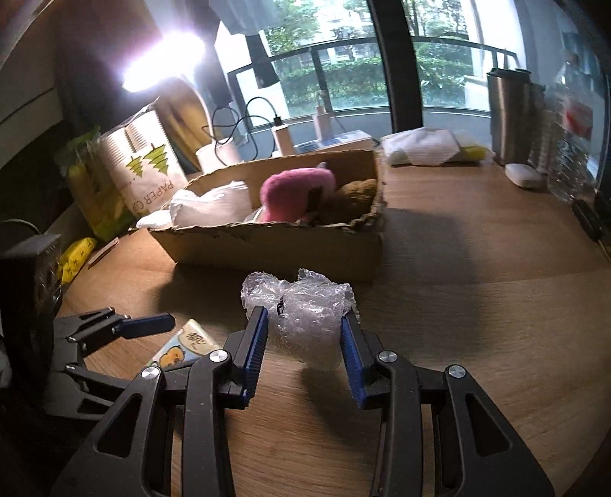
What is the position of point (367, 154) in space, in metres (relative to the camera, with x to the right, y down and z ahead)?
(0.071, -0.103, 0.233)

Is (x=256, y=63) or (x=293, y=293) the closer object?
(x=293, y=293)

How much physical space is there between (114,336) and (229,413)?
4.78 inches

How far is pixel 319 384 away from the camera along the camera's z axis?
0.14 meters

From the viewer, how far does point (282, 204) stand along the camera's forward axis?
0.17 meters

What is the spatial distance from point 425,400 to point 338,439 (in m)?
0.08

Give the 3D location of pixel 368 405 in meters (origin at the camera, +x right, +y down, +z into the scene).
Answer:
(0.022, 0.052, 0.064)

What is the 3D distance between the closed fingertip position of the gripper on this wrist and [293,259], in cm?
7.1

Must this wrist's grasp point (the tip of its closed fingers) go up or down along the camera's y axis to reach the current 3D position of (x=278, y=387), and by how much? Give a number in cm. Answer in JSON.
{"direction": "down", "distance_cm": 6.0}

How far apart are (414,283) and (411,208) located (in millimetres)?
111

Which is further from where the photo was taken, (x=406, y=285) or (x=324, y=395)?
(x=406, y=285)

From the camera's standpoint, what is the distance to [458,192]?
25.0 centimetres

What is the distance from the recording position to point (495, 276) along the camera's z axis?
15.4cm

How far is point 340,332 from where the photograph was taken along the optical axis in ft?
0.35

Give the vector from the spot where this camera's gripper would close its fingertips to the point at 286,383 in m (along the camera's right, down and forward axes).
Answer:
(-0.012, 0.057, 0.018)

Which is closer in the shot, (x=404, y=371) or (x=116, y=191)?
(x=404, y=371)

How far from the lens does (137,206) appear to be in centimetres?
39.3

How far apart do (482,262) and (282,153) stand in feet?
1.15

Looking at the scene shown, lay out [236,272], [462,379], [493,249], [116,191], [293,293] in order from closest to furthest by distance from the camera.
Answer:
[462,379], [293,293], [493,249], [236,272], [116,191]

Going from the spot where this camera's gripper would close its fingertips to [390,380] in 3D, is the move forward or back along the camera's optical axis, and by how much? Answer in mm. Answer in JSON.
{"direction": "back", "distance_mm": 64}

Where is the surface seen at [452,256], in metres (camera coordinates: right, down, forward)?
(0.139, 0.006, 0.185)

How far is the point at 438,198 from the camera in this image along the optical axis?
0.25 metres

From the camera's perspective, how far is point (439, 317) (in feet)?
0.49

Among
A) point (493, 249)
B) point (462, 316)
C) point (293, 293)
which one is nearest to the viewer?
point (293, 293)

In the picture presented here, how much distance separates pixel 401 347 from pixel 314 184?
0.456 ft

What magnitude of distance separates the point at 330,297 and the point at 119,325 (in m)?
0.18

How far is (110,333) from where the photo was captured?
0.14m
